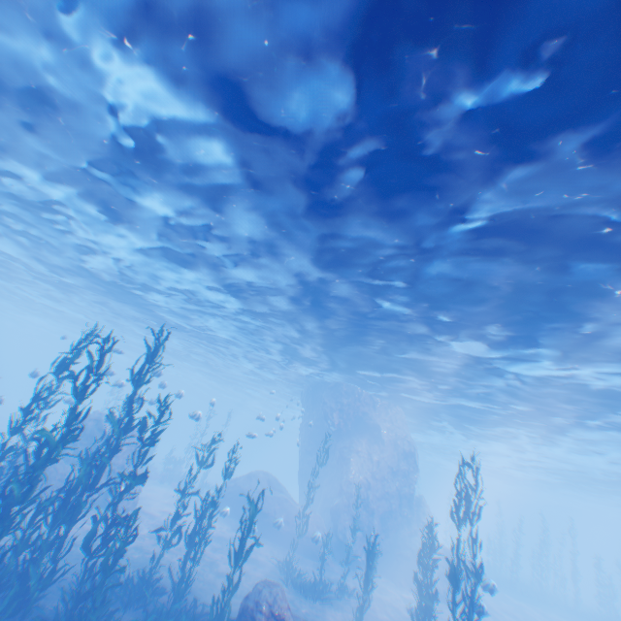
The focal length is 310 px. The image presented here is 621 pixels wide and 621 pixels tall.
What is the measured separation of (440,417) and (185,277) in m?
25.5

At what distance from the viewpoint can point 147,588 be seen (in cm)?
1033

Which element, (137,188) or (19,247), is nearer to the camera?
(137,188)

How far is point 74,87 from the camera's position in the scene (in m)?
8.57

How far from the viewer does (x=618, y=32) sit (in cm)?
478

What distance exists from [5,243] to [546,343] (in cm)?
3268

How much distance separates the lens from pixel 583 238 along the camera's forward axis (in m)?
8.09

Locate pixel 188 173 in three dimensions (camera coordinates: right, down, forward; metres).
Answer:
(-4.01, -4.52, 10.22)

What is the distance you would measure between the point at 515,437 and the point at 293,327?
911 inches

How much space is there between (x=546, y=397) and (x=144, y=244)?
23567 mm

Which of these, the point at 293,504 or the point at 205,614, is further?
the point at 293,504

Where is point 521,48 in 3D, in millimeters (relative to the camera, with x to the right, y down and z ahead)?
(3568, -4438, 5250)

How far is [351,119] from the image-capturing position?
7.14 meters

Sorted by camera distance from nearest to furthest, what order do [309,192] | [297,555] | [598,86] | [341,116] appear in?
[598,86] → [341,116] → [309,192] → [297,555]

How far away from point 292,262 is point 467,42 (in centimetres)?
888

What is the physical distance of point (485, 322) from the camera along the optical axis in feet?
42.3

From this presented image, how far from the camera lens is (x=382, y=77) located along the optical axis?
621cm

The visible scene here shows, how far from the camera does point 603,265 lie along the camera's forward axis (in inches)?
341

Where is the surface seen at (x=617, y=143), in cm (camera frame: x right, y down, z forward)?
(598, -326, 604)

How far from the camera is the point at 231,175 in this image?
9.74 metres

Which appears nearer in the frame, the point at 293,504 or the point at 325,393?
the point at 293,504

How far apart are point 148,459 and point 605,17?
1430 centimetres

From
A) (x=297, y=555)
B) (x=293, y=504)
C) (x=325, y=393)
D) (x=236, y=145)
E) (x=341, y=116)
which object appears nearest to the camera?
(x=341, y=116)
